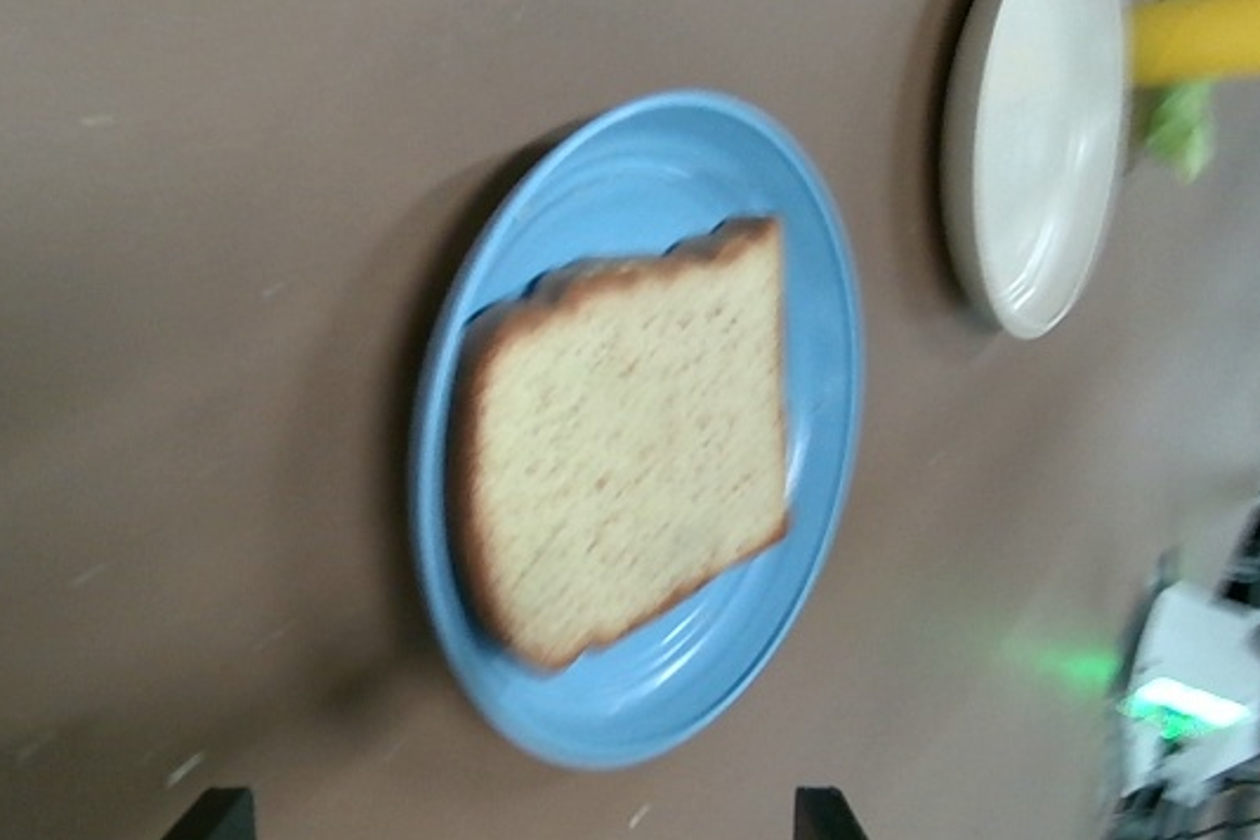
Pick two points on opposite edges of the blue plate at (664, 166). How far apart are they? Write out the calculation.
Actual size ~ 19.9 cm
Edges: (587, 766), (683, 93)
Apparent size = sqrt((683 - 587)**2 + (766 - 93)**2) = 680 px
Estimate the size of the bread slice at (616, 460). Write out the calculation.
Actual size ~ 11.2 cm
Edges: (613, 260), (620, 635)
Apparent size = sqrt((620 - 613)**2 + (635 - 260)**2) = 375 px
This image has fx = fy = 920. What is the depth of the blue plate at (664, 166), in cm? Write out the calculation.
Distance from the camera = focal length * actual size / apparent size = 920 * 19.9 / 680 = 26.9 cm
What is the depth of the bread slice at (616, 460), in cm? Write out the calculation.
Distance from the camera = focal length * actual size / apparent size = 920 * 11.2 / 375 = 27.5 cm
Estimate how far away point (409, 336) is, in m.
0.232
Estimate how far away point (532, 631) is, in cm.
25.0
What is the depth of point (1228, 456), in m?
1.162
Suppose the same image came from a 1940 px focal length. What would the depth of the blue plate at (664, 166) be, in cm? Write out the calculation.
Distance from the camera = focal length * actual size / apparent size = 1940 * 19.9 / 680 = 56.8 cm
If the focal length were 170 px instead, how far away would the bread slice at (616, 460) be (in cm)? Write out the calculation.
Distance from the camera = focal length * actual size / apparent size = 170 * 11.2 / 375 = 5.1 cm
